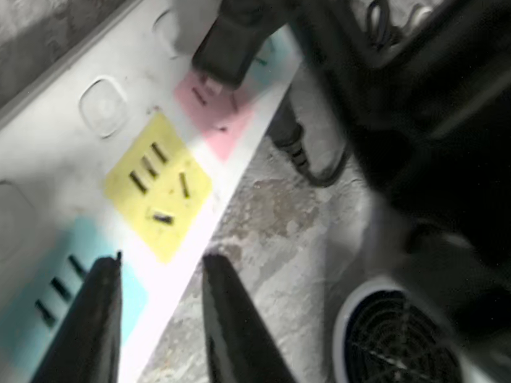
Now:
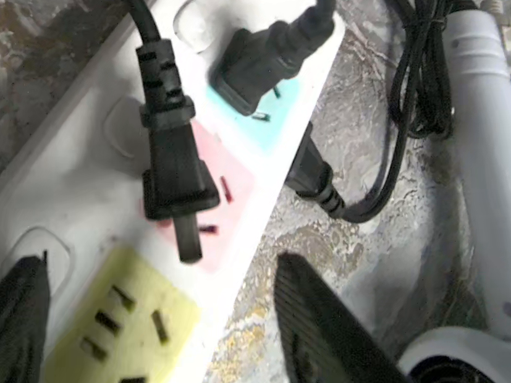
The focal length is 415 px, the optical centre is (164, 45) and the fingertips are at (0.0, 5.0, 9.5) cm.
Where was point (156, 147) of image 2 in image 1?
[204, 34]
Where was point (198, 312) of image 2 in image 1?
[211, 185]
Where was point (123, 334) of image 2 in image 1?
[159, 180]
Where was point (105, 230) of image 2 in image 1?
[151, 100]
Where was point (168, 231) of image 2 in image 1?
[194, 116]
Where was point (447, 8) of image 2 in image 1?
[389, 40]
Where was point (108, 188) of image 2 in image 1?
[156, 71]
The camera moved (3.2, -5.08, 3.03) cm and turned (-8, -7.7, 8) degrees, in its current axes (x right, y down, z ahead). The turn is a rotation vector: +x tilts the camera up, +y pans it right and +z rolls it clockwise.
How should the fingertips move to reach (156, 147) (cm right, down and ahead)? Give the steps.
In image 1: (204, 34)
Lens distortion: small
With the camera's turn undone = (204, 34) rotated by (8, 7.7, -8) degrees = (256, -35)
Parallax in y = -35 - 147 = -182 px
Pixels from centre = -35 - 45 = -80 px
Depth = (focal length * move down - pixels from centre * move ahead) / parallax = (415 * (-5.08) - (-80) * 3.03) / (-182) = (-2108.2 - (-242.4)) / (-182) = -1865.8 / (-182) = 10.3 cm
Right of the camera = (x - centre x) * depth / focal length = (156 - 164) * 10.3 / 415 = -0.2 cm
Down from the camera = (y - centre y) * depth / focal length = (147 - 45) * 10.3 / 415 = 2.5 cm
From the fingertips = (right, down, depth) - fingertips = (-0.2, 2.5, 10.3) - (0.0, 5.0, 9.5) = (-0.2, -2.5, 0.8) cm
Is that point where the fingertips would close? no
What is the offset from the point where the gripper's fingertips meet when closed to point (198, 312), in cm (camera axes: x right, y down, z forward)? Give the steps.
In image 1: (211, 185)
Lens distortion: small
With the camera's turn undone = (211, 185) rotated by (8, 7.7, -8) degrees = (281, 114)
Parallax in y = 114 - 312 = -198 px
Pixels from centre = 114 - 45 = 69 px
Depth = (focal length * move down - pixels from centre * move ahead) / parallax = (415 * (-5.08) - 69 * 3.03) / (-198) = (-2108.2 - 209.07) / (-198) = -2317.27 / (-198) = 11.7 cm
Right of the camera ≈ 0.9 cm
Down from the camera ≈ 7.1 cm
From the fingertips = (right, down, depth) - fingertips = (0.9, 7.1, 11.7) - (0.0, 5.0, 9.5) = (0.9, 2.1, 2.2) cm
Is that point where the fingertips would close? no
